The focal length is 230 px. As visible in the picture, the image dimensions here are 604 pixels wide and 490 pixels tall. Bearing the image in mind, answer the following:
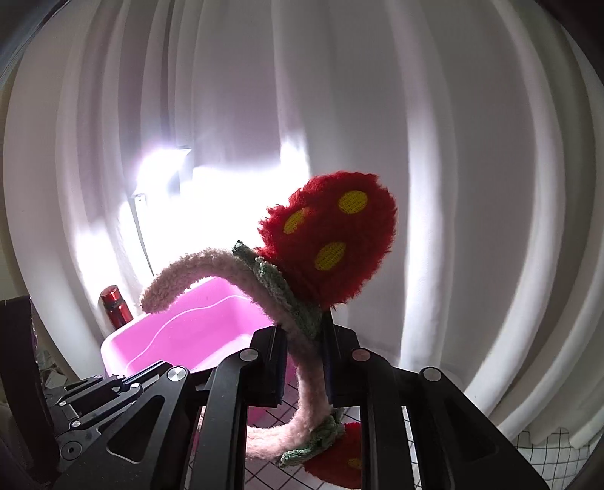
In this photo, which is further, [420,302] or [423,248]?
[420,302]

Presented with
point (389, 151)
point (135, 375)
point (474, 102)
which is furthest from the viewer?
point (389, 151)

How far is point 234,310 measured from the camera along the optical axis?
0.543 meters

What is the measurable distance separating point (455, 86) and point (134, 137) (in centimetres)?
69.9

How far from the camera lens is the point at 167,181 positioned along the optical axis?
0.559m

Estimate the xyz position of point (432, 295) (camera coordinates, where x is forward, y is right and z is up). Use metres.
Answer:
(0.238, 0.150, -0.046)

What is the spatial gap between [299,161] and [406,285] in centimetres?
23.5

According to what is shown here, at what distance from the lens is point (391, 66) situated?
0.661 feet

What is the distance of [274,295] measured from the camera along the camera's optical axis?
0.091 meters

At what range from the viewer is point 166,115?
1.528ft

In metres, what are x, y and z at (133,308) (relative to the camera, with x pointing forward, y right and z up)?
(0.599, -0.557, -0.171)

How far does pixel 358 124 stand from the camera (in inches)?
10.50

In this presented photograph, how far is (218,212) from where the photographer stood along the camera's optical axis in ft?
1.505

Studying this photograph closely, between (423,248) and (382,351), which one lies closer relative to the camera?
(423,248)

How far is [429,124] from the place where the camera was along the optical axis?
0.201 m

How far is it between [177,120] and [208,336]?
21.04 inches

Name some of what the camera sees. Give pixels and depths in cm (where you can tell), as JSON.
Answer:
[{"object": "pink fuzzy headband", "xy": [211, 267], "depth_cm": 8.8}, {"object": "red plush strawberry", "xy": [331, 234]}]

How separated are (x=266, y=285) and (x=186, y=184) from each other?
0.560 metres
